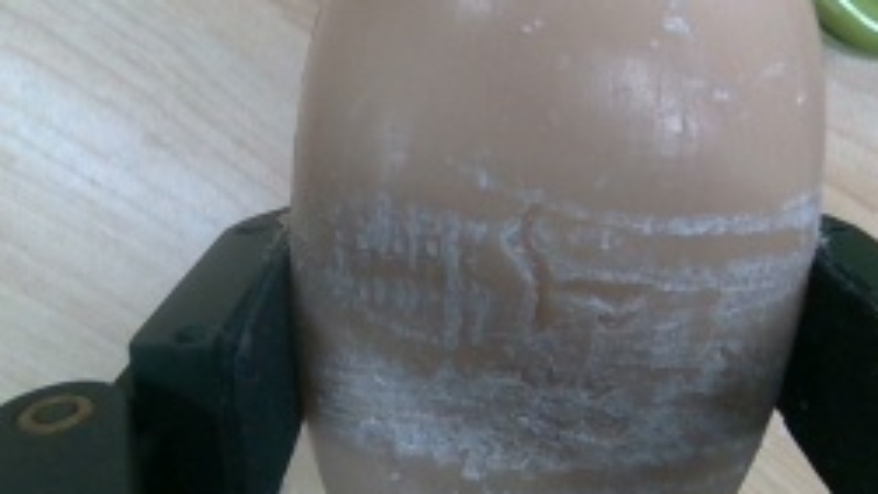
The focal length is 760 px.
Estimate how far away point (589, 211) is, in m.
0.068
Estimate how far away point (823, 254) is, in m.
0.086
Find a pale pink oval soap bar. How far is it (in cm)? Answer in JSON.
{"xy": [561, 117], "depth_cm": 6.6}
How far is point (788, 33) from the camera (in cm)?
7.1
